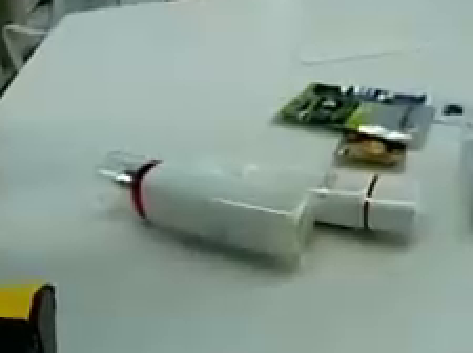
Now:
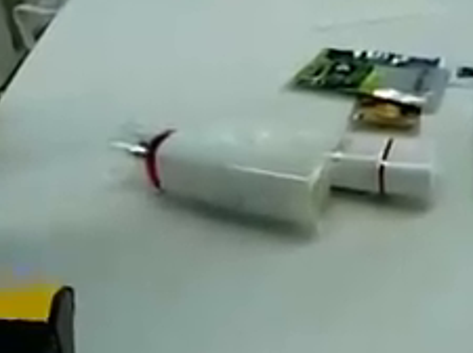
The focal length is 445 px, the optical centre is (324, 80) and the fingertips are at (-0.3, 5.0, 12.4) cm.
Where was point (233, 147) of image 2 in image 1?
[219, 180]
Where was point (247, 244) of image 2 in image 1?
[230, 276]
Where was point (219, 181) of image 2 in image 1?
[203, 213]
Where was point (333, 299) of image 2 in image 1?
[316, 332]
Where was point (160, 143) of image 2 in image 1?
[146, 173]
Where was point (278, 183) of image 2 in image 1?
[262, 217]
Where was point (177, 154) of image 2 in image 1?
[162, 185]
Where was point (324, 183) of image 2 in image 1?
[309, 218]
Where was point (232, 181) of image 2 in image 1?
[216, 214]
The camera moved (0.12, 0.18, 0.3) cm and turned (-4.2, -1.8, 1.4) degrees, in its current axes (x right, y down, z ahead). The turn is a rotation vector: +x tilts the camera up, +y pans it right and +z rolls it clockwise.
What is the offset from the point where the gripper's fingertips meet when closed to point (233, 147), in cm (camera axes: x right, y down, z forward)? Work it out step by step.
Match in image 1: (219, 180)
Lens distortion: small
With the camera's turn undone = (219, 180) rotated by (4.2, 1.8, -1.4) degrees = (237, 148)
Disparity in x = 237 - 233 = 4 px, too small to triangulate
Estimated depth: about 30.1 cm
Right of the camera: about -6.3 cm
Down from the camera: about 4.6 cm
Offset = (right, down, depth) - fingertips = (-6.3, 4.6, 30.1) - (-0.3, 5.0, 12.4) = (-6.0, -0.4, 17.7) cm
Between the fingers? no
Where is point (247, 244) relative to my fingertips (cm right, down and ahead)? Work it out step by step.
Match in image 1: (230, 276)
Lens distortion: too large to triangulate
Estimated depth: about 26.9 cm
Right of the camera: about -4.9 cm
Down from the camera: about 10.5 cm
Offset = (right, down, depth) - fingertips = (-4.9, 10.5, 26.9) - (-0.3, 5.0, 12.4) = (-4.6, 5.5, 14.5) cm
Between the fingers? no
